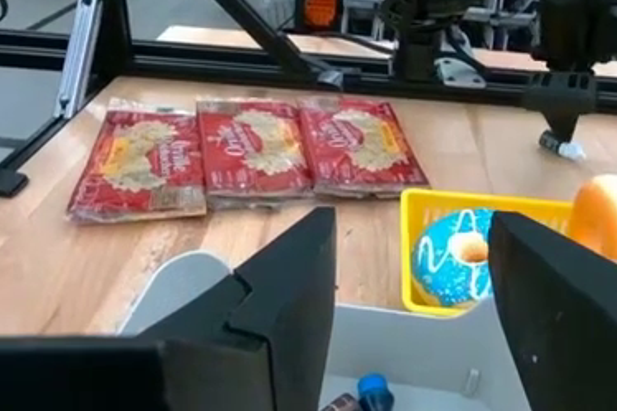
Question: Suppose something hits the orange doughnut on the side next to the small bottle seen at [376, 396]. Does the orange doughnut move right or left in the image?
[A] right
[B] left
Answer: [A]

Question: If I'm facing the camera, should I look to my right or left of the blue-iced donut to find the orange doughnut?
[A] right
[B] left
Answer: [B]

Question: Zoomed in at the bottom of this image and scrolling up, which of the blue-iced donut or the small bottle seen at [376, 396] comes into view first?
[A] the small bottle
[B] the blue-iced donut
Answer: [A]

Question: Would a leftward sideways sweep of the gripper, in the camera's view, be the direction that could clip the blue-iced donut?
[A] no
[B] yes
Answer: [A]

